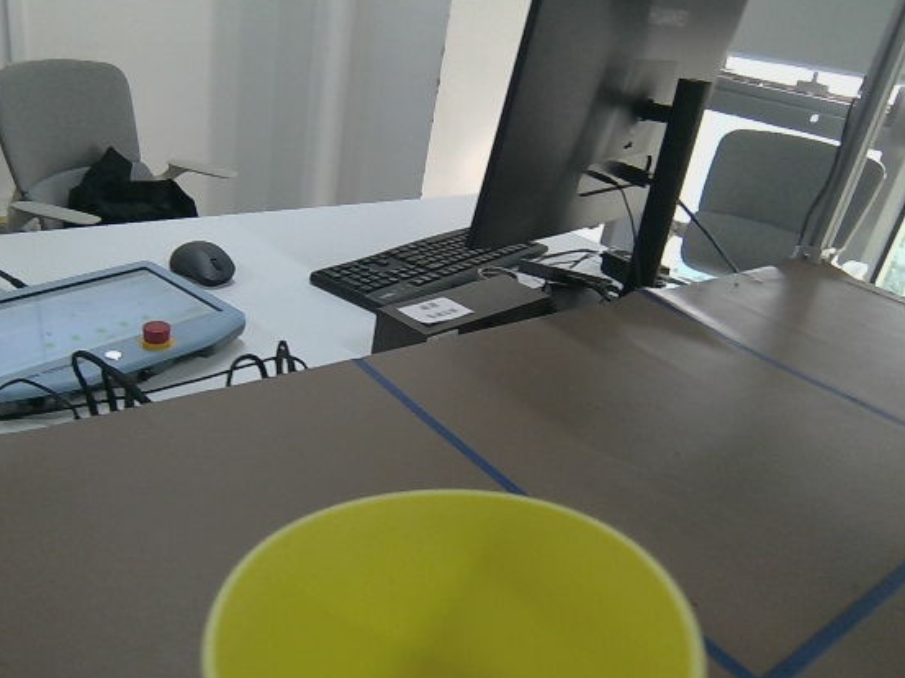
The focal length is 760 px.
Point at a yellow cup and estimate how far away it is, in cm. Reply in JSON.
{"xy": [413, 621], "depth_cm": 14.7}
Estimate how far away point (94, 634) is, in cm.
38.1
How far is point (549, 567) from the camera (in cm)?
13.8
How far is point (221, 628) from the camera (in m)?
0.119
